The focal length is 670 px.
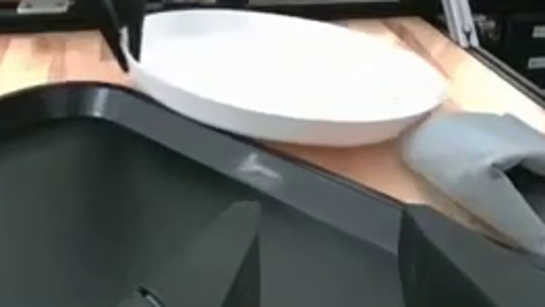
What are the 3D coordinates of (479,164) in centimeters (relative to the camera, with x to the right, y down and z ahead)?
(11.7, 0.6, 37.8)

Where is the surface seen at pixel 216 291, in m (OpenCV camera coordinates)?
(-0.006, 0.015, 0.074)

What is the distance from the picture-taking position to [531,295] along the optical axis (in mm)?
74

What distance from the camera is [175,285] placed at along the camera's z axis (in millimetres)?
77

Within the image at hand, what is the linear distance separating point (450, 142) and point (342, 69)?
0.213 metres

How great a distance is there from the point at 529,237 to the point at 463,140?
3.03 inches

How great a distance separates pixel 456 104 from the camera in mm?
560

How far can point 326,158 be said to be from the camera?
1.553ft

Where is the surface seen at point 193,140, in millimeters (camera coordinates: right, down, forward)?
(-55, -10, 471)

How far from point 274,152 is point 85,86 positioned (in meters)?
0.180

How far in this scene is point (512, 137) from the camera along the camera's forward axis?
40.8 centimetres

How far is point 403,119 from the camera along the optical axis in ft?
1.549

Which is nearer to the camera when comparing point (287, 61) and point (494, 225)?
point (494, 225)

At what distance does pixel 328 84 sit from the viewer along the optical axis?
58.3cm

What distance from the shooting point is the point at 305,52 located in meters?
0.649

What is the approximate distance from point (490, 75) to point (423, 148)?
0.219m

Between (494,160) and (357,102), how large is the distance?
0.622 ft

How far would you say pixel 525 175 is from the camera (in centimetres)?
40.7

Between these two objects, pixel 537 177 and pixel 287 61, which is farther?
pixel 287 61

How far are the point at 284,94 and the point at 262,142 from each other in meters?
0.096
